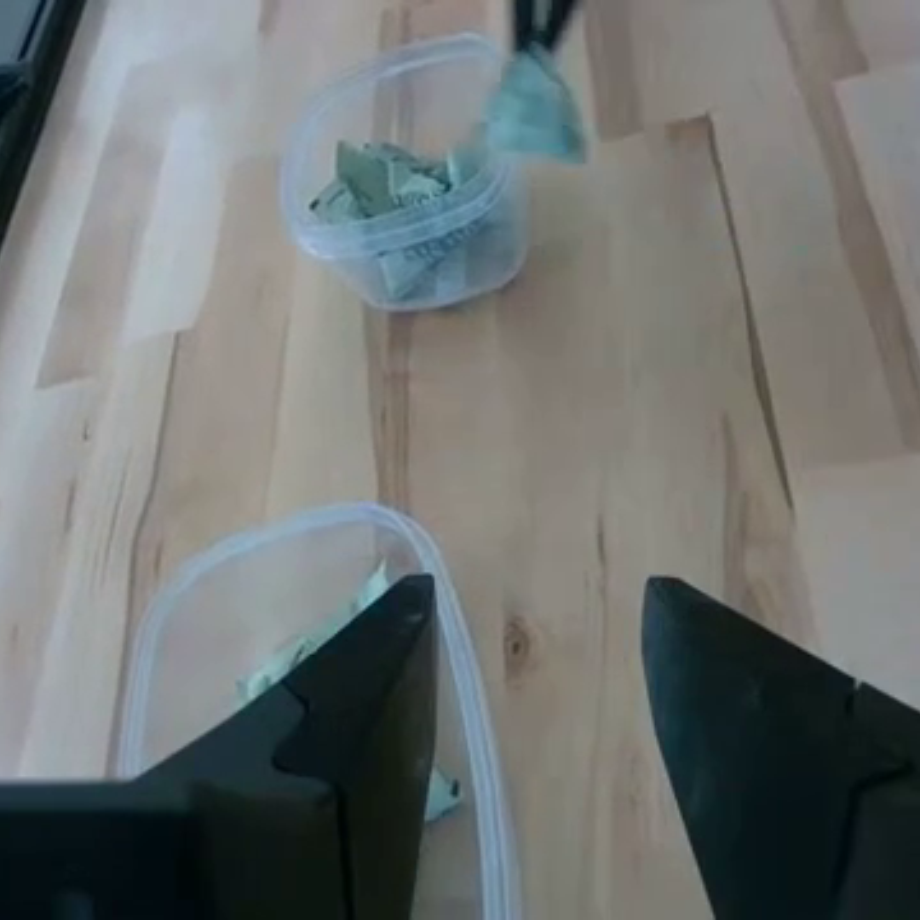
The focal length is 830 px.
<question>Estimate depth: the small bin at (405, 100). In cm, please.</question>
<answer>It's about 37.8 cm away.</answer>
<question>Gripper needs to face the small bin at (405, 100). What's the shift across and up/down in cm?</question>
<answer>4.0 cm left and 8.4 cm up in the gripper frame.</answer>
